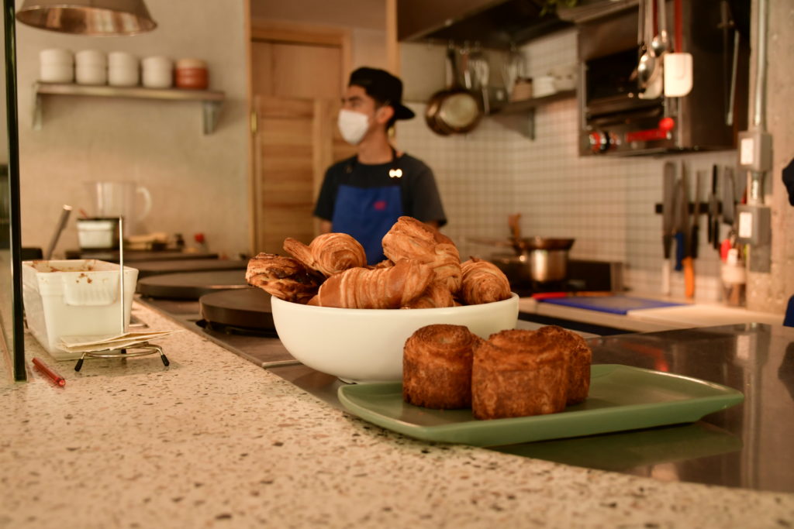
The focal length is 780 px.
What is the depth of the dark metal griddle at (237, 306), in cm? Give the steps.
Endpoints: (200, 304), (271, 310)
True size ≈ 11.2 cm
Size in the image = √((271 - 200)² + (310 - 304)²) = 71 px
Distance = focal length × true size / size in the image = 780 × 11.2 / 71 = 123.0 cm
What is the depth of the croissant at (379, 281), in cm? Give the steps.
Endpoints: (311, 299), (433, 278)
True size ≈ 12.6 cm
Size in the image = √((433 - 311)² + (299 - 278)²) = 124 px
Distance = focal length × true size / size in the image = 780 × 12.6 / 124 = 79.3 cm
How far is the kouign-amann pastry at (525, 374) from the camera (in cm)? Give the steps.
Endpoints: (471, 374), (566, 374)
True size ≈ 8.0 cm
Size in the image = 566 - 471 = 95 px
Distance = focal length × true size / size in the image = 780 × 8.0 / 95 = 65.7 cm
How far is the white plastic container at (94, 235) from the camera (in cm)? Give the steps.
Endpoints: (76, 233), (119, 233)
True size ≈ 18.5 cm
Size in the image = 119 - 76 = 43 px
Distance = focal length × true size / size in the image = 780 × 18.5 / 43 = 335.6 cm
